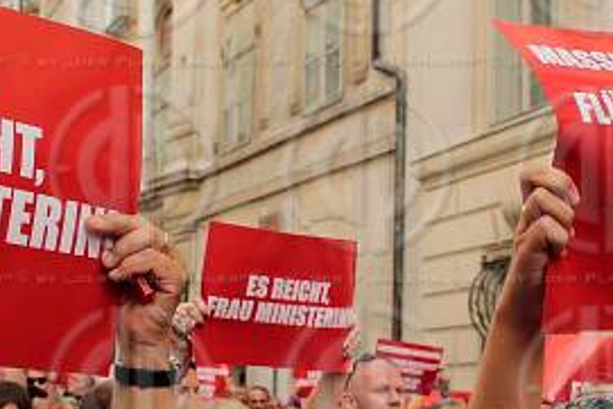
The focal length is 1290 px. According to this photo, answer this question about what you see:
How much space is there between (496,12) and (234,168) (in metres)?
6.94

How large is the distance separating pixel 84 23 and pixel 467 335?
54.2 feet

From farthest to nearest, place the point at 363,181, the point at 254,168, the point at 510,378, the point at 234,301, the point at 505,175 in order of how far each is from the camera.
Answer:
the point at 254,168 → the point at 363,181 → the point at 505,175 → the point at 234,301 → the point at 510,378

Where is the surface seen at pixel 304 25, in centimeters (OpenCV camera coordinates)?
(-3, -220, 1625)

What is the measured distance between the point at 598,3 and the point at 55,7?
72.5 ft

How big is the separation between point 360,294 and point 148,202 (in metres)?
8.60

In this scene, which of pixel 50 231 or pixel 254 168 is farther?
pixel 254 168

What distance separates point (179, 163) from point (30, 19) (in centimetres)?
1830

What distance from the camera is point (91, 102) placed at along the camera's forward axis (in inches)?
74.0

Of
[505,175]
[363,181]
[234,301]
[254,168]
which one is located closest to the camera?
[234,301]

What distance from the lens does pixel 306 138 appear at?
15851mm

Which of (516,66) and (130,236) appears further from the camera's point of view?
(516,66)

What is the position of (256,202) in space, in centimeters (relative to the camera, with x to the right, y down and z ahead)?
(-67, -3, 1734)

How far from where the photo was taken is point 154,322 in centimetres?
176

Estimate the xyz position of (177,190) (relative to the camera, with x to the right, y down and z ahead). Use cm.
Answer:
(-201, -21, 2020)

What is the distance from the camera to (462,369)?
11.5m

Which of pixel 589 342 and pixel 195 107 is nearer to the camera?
pixel 589 342

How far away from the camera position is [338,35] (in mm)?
15204

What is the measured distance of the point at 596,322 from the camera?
1914 mm

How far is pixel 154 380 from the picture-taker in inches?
68.9

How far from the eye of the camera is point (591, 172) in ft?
6.43

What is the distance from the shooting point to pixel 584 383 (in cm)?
495

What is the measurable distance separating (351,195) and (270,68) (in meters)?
3.19
